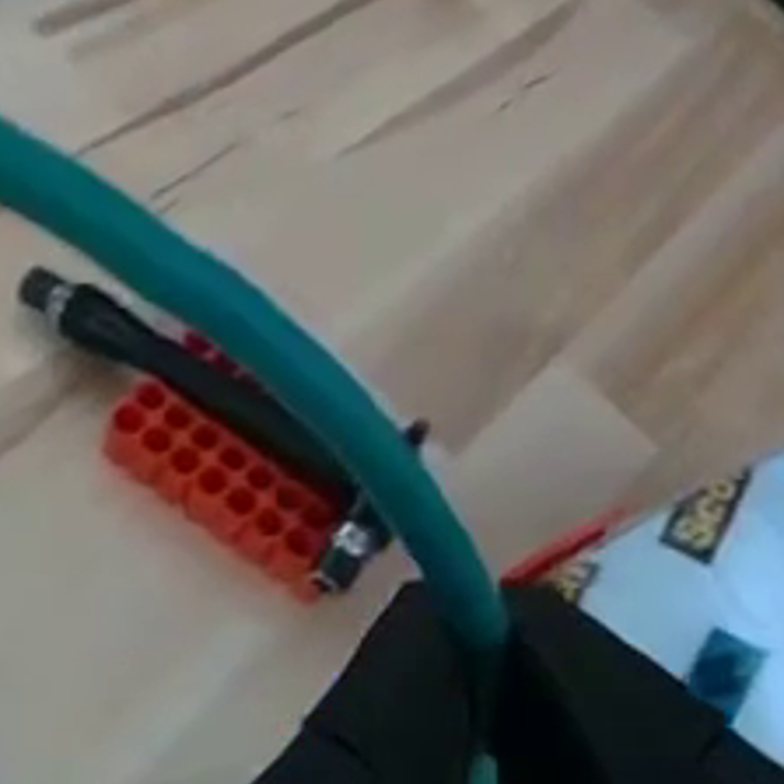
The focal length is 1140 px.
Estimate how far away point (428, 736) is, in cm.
7.2
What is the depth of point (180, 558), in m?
0.261
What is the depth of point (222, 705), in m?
0.248
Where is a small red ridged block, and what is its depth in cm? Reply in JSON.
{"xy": [267, 516], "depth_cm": 25.9}
